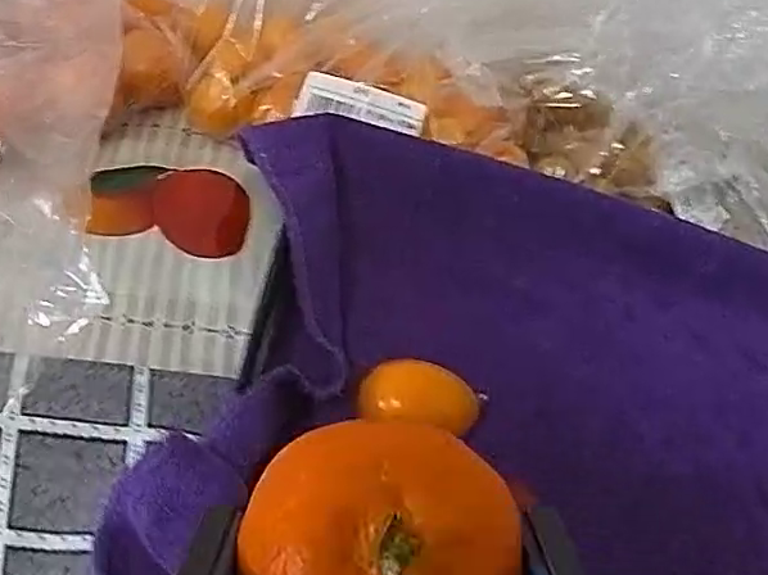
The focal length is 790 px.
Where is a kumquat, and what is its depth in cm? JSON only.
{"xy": [412, 394], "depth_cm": 25.7}
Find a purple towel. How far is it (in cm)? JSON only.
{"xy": [586, 307], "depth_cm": 34.1}
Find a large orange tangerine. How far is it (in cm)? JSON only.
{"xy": [380, 561], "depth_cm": 9.4}
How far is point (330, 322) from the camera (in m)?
0.28
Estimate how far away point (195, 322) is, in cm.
29.3
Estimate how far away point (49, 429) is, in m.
0.24
